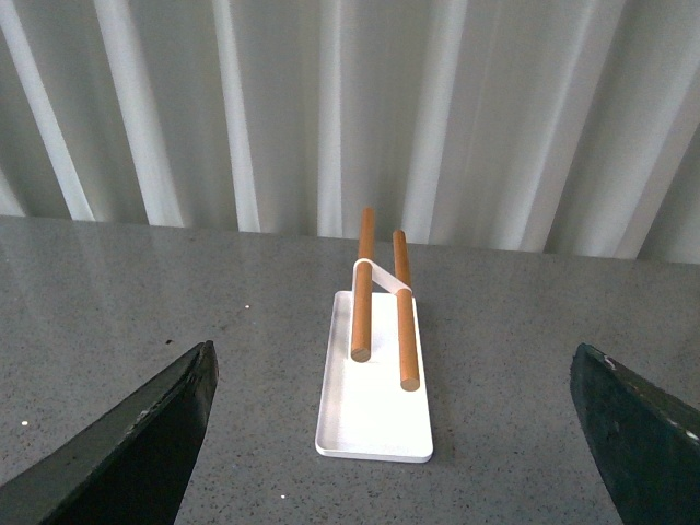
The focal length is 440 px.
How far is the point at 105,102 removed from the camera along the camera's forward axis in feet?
2.218

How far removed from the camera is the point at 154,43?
0.595 m

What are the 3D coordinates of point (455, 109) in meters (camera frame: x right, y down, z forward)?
(0.148, -0.224, 0.610)

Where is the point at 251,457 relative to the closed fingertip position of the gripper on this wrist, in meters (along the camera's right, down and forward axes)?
(-0.096, 0.144, 0.280)

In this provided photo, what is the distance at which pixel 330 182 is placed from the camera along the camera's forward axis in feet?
2.252

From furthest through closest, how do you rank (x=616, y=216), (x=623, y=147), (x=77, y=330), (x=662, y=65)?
1. (x=616, y=216)
2. (x=623, y=147)
3. (x=662, y=65)
4. (x=77, y=330)

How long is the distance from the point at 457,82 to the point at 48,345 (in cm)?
60.4

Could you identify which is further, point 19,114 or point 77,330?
point 19,114

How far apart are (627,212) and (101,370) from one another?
29.83 inches

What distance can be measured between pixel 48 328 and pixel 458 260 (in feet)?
1.875

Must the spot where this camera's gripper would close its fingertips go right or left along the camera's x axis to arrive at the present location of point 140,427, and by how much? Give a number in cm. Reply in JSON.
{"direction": "left", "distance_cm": 4.3}

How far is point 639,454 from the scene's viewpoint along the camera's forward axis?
0.079 m

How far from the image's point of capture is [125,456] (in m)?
0.066

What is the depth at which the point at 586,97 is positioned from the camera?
593mm

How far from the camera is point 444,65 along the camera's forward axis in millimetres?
578

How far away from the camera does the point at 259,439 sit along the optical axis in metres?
0.398

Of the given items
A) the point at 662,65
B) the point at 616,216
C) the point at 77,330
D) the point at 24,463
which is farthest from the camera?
the point at 616,216

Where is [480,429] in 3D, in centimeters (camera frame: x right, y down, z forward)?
(12.6, 15.4, 41.8)

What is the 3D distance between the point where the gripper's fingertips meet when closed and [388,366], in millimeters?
389

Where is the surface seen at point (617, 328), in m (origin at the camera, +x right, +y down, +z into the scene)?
(0.349, 0.077, 0.565)

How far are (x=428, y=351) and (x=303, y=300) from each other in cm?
18.0

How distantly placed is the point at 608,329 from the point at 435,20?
45.9 centimetres

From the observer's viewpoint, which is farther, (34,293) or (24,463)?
(34,293)

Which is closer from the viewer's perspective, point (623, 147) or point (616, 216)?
point (623, 147)

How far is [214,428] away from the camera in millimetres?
407

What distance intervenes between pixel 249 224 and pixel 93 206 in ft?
0.888

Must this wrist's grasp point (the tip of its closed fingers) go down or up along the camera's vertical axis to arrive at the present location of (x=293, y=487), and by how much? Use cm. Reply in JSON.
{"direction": "down", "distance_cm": 16.0}
